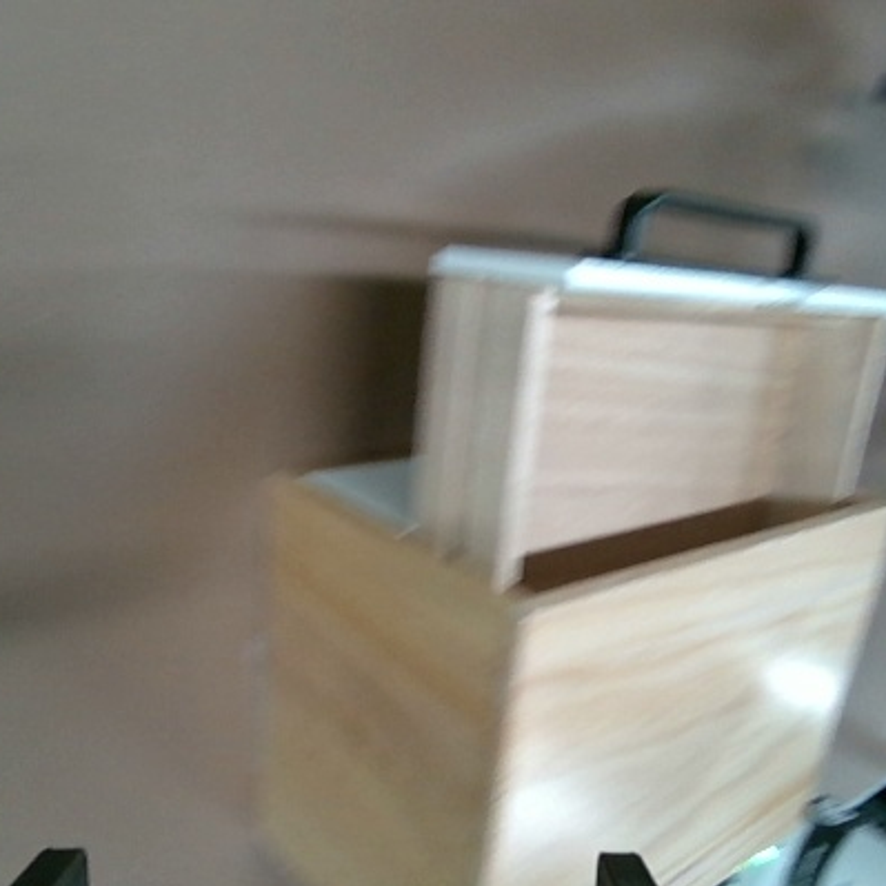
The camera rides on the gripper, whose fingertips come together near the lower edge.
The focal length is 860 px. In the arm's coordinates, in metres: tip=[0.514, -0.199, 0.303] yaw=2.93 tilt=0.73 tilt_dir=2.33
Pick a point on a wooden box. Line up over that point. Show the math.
Wooden box: pixel (518, 693)
Spot straight below the gripper: (3, 480)
Gap right in the picture ~ 0.128 m
Gap up in the picture ~ -0.067 m
Picture right, in the arm's axes = (cos(yaw), sin(yaw)) = (cos(2.93), sin(2.93)) = (-0.978, 0.210)
Picture up, in the arm's axes = (-sin(yaw), cos(yaw)) = (-0.210, -0.978)
Move = gap right * picture right + gap up * picture up = 0.128 * (-0.978, 0.210) + (-0.067) * (-0.210, -0.978) = (-0.111, 0.092) m
Goal = tip + move = (0.514, -0.199) + (-0.111, 0.092) = (0.403, -0.107) m
Distance to move = sqrt((-0.111)**2 + 0.092**2) = 0.144 m
Lined up already (within 0.02 m)? 0.144 >= 0.02, so no
